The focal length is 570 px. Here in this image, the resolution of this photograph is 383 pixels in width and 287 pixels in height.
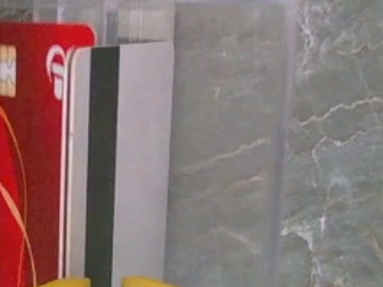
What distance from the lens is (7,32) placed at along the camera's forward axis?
11.7 cm

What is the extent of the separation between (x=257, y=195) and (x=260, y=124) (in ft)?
0.07

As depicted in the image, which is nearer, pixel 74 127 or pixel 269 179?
pixel 74 127

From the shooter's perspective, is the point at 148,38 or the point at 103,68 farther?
the point at 148,38

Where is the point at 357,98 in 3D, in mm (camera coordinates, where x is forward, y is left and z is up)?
(182, -50, 14)

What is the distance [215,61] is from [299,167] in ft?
0.14

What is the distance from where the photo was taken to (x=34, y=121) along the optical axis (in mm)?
117

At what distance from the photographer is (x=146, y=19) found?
16.3cm

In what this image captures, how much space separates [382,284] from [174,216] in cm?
7.3

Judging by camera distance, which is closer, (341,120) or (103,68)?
(103,68)

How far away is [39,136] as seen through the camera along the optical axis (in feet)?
0.38

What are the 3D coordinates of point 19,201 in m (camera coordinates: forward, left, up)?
(0.122, 0.038, -0.013)

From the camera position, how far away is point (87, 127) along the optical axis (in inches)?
4.58

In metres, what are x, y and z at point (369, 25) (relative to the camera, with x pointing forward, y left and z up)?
(0.178, -0.053, 0.036)

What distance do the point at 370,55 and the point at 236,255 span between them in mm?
74

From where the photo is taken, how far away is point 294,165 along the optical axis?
0.599ft

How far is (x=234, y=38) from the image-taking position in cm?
17.0

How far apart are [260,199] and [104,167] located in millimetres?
73

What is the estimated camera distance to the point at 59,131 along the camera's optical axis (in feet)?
0.37

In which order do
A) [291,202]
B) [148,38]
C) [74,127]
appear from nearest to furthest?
[74,127]
[148,38]
[291,202]

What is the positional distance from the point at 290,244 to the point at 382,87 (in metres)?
0.06

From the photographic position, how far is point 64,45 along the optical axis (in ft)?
0.36

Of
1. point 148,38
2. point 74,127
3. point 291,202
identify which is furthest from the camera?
point 291,202
